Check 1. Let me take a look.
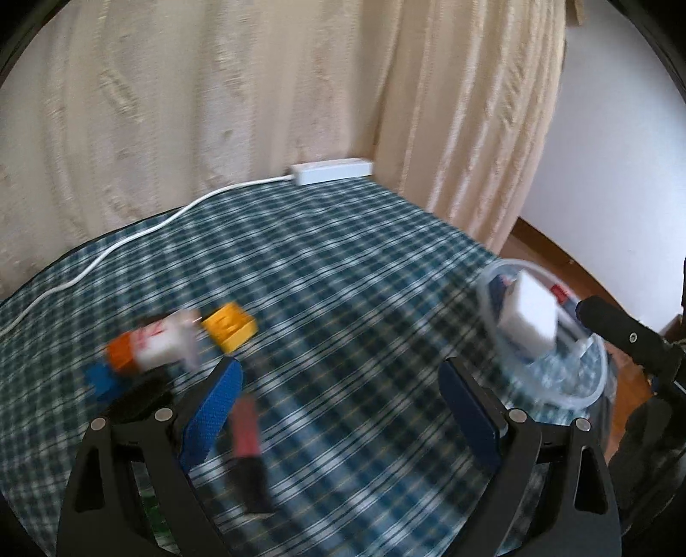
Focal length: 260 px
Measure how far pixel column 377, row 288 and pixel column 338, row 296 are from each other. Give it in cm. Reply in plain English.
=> Between pixel column 377, row 288 and pixel column 338, row 296, the distance is 4 centimetres.
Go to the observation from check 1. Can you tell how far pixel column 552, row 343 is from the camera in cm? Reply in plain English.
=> The image puts pixel column 552, row 343 at a depth of 18 centimetres.
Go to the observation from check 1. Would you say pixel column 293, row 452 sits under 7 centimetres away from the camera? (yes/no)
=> no
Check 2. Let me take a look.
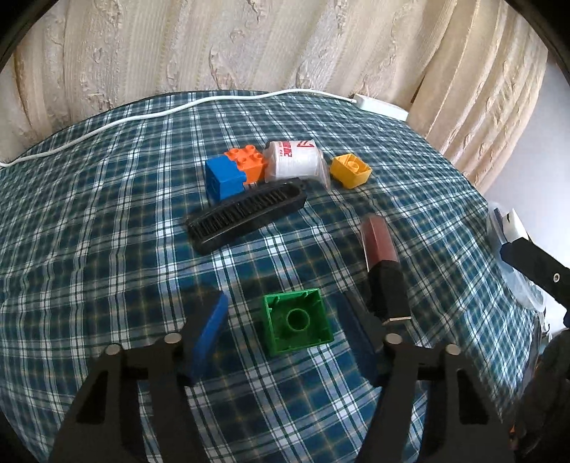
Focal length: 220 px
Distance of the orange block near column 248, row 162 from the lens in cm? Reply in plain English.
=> The distance between the lens and the orange block near column 248, row 162 is 18 centimetres.
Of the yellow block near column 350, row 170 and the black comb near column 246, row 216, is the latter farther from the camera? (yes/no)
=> no
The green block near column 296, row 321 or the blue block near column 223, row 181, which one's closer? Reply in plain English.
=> Weighing the blue block near column 223, row 181 against the green block near column 296, row 321 for camera distance, the nearer is the green block.
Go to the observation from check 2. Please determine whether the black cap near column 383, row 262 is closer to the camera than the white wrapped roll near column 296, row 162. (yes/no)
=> yes
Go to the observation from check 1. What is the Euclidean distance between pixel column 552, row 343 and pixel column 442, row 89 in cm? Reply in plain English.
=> As the crow flies, pixel column 552, row 343 to pixel column 442, row 89 is 53 centimetres.
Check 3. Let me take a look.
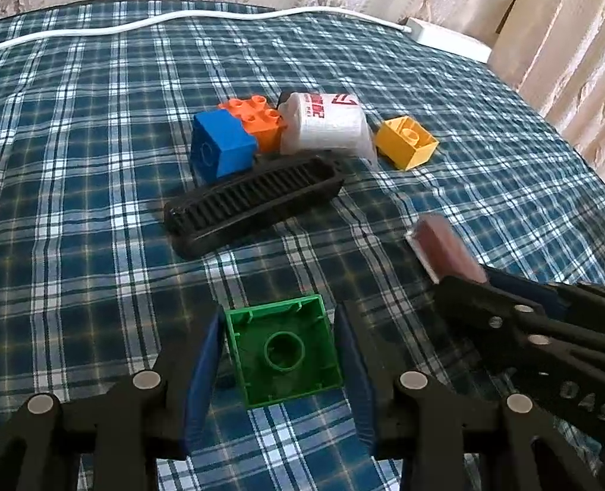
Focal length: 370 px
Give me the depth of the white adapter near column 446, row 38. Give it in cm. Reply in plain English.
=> The depth of the white adapter near column 446, row 38 is 46 centimetres.
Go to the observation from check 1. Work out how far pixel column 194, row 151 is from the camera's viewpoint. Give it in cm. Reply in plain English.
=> The camera is separated from pixel column 194, row 151 by 32 centimetres.
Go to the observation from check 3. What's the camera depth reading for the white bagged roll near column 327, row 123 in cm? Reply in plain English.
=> The z-distance from the camera to the white bagged roll near column 327, row 123 is 19 centimetres.
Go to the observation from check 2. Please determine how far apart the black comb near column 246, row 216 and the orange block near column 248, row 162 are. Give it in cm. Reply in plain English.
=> In the real scene, the black comb near column 246, row 216 and the orange block near column 248, row 162 are separated by 6 centimetres, point to point.
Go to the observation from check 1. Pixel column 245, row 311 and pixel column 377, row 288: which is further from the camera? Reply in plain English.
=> Of the two, pixel column 245, row 311 and pixel column 377, row 288, the farther is pixel column 377, row 288.
